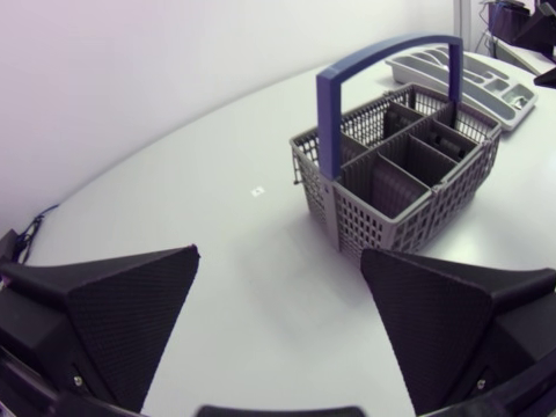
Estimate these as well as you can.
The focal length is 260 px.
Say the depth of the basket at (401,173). Around 0.223 metres.
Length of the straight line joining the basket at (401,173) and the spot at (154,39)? Around 0.608 metres.
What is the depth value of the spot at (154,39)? Around 0.482 metres.
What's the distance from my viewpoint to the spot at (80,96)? Around 0.460 metres.
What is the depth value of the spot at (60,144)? Around 0.491 metres.
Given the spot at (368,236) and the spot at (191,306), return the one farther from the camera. The spot at (191,306).
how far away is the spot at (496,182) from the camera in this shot Around 0.299 metres.
